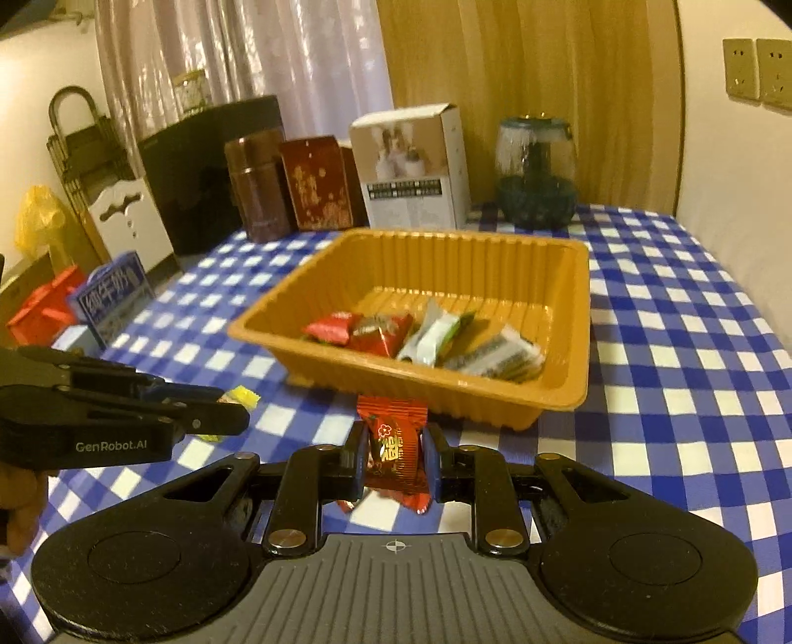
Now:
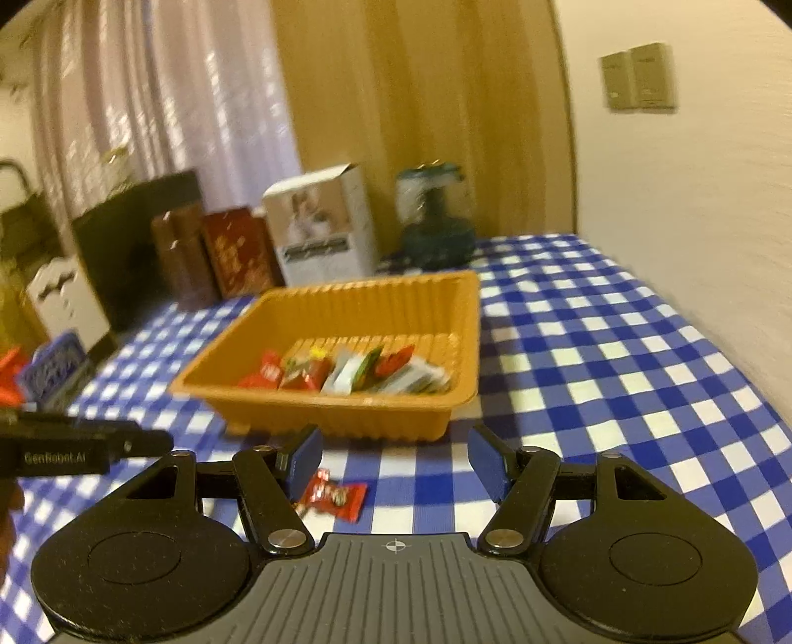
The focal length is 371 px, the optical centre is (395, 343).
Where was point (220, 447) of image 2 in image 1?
[279, 400]
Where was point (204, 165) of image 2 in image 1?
[285, 93]
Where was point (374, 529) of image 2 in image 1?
[441, 525]
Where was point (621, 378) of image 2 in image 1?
[716, 394]
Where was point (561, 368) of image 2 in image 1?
[658, 369]
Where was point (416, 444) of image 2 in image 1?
[499, 431]
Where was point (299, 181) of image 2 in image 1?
[391, 115]
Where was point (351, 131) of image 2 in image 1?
[451, 69]
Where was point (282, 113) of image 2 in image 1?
[371, 46]
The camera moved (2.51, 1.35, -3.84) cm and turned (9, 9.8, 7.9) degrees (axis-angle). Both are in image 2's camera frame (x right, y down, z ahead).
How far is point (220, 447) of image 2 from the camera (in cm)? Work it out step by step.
In image 1: (279, 400)
Lens distortion: too large to triangulate
Depth by eye: about 31.4 cm
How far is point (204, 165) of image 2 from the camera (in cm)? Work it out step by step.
In image 1: (285, 93)
Lens distortion: too large to triangulate
Depth by eye: about 136.7 cm
